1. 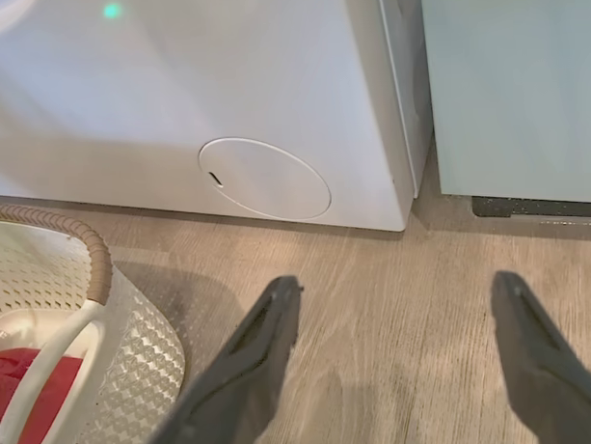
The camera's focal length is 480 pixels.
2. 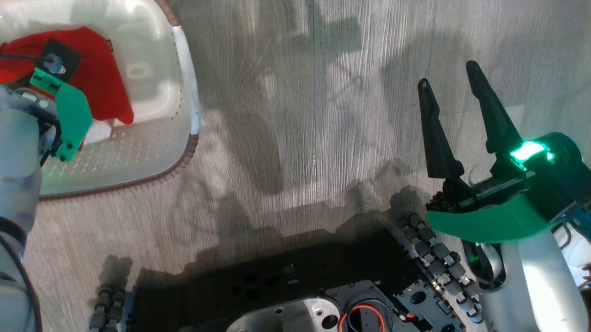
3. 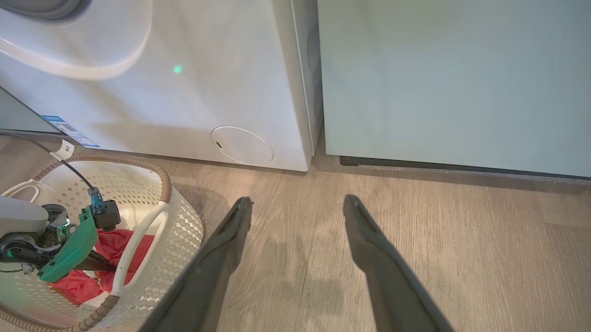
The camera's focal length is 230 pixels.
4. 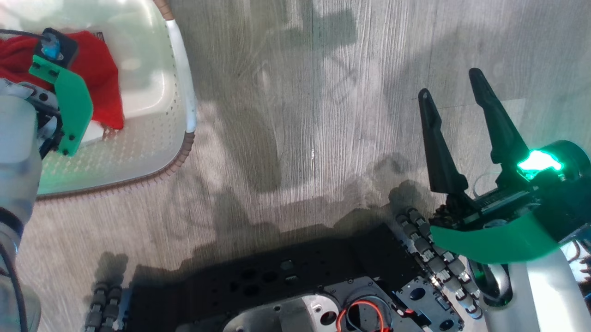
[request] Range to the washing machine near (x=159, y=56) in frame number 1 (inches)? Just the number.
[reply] 12.3
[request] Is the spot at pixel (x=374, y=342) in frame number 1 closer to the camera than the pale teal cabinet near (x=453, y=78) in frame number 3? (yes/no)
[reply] No.
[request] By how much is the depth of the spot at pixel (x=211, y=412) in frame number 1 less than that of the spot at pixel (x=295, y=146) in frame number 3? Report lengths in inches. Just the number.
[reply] 11.6
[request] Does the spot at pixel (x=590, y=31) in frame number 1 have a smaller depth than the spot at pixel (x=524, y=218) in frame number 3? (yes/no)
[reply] Yes.
